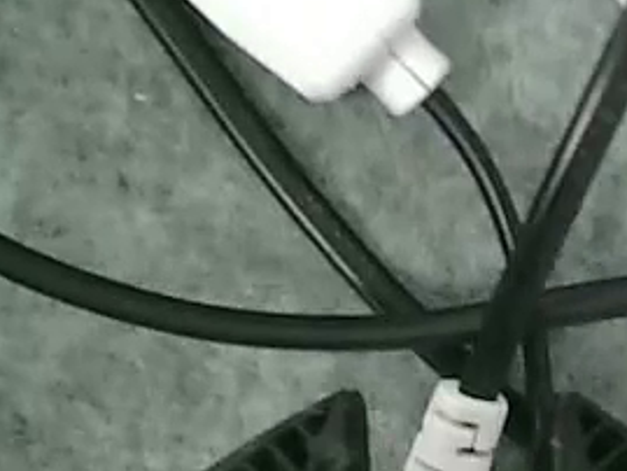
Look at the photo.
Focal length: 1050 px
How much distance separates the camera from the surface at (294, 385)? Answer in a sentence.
From the lens, the surface at (294, 385) is about 147 mm away.
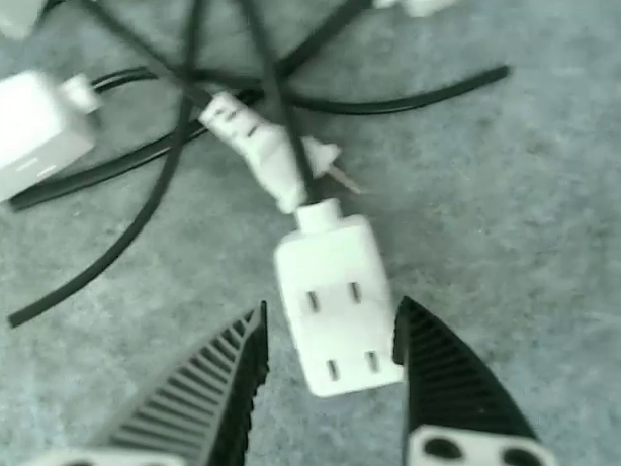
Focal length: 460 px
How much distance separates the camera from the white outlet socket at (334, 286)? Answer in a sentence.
From the lens, the white outlet socket at (334, 286) is about 130 mm away.
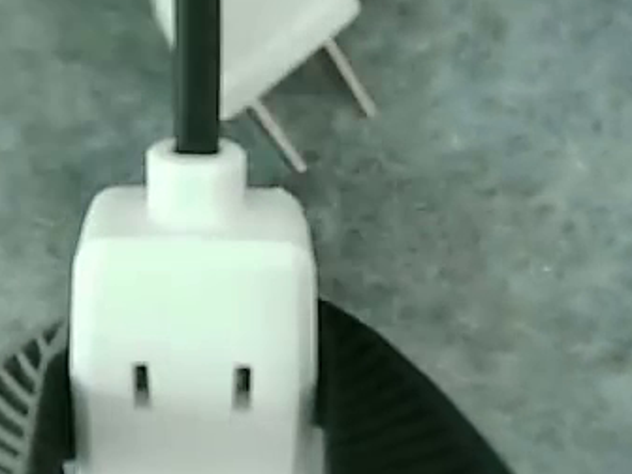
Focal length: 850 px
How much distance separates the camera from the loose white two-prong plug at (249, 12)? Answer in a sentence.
From the lens, the loose white two-prong plug at (249, 12) is about 105 mm away.
